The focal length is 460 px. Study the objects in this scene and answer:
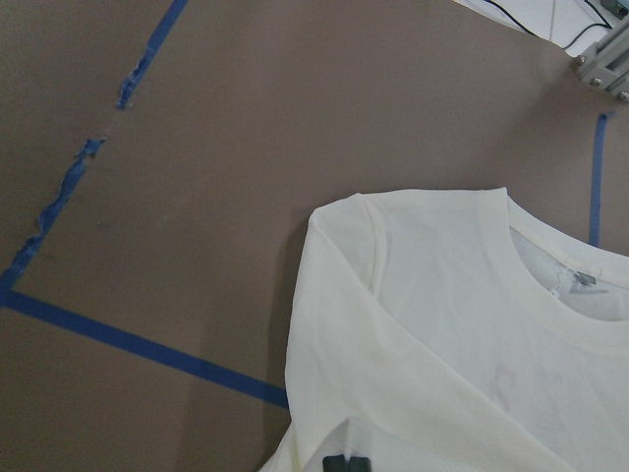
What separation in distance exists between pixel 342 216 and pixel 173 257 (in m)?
0.12

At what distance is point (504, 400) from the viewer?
1.054ft

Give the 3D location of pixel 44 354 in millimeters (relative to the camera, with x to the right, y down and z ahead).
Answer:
(-155, 66, 262)

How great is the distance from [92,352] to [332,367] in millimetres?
143

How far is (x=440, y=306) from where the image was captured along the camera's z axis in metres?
0.34

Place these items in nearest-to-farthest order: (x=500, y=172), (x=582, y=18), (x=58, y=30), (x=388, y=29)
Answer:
1. (x=58, y=30)
2. (x=500, y=172)
3. (x=388, y=29)
4. (x=582, y=18)

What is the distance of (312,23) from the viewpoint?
0.40 m

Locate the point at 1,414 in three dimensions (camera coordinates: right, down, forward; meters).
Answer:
(-0.170, 0.095, 0.247)

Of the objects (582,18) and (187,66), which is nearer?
(187,66)

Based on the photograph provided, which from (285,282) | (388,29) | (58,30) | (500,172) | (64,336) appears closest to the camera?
(64,336)

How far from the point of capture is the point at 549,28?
0.66 m

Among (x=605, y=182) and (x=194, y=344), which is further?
(x=605, y=182)

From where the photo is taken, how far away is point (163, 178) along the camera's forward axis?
12.48 inches

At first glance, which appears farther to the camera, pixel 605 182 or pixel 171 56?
pixel 605 182

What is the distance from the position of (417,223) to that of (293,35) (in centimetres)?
19.2

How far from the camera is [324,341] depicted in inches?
11.41

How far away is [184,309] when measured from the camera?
29.0 cm

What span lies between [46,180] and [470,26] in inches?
15.78

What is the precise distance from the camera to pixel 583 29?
0.68 metres

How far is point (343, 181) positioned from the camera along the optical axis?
35.3cm

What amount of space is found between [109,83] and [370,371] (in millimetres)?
272

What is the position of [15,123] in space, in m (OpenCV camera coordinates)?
(-0.199, -0.077, 0.303)

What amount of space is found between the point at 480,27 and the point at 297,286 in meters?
0.33
